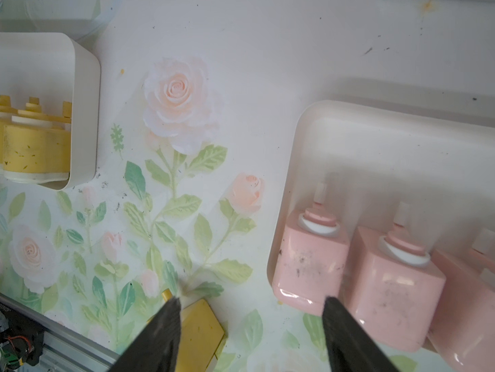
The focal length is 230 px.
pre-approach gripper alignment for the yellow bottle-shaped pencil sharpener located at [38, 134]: 25 centimetres to the left, then 1 centimetre up
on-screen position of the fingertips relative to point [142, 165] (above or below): below
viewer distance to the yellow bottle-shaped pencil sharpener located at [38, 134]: 27 centimetres
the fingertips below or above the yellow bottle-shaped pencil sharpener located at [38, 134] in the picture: below
